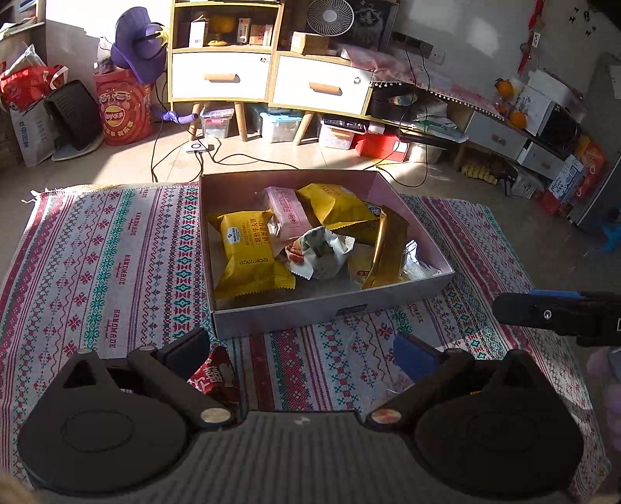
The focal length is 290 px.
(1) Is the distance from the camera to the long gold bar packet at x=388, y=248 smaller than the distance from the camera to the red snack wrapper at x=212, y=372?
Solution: no
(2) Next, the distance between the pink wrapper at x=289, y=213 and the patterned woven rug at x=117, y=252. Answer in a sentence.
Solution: Between the pink wrapper at x=289, y=213 and the patterned woven rug at x=117, y=252, the distance is 20.4 centimeters.
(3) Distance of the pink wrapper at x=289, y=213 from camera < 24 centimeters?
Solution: no
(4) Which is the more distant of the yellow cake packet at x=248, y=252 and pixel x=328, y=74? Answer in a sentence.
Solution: Measured from the camera, the farther of the yellow cake packet at x=248, y=252 and pixel x=328, y=74 is pixel x=328, y=74.
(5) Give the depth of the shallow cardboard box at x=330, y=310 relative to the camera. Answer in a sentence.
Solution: The depth of the shallow cardboard box at x=330, y=310 is 25.6 centimeters.
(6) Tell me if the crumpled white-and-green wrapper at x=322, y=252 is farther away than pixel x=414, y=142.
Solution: no
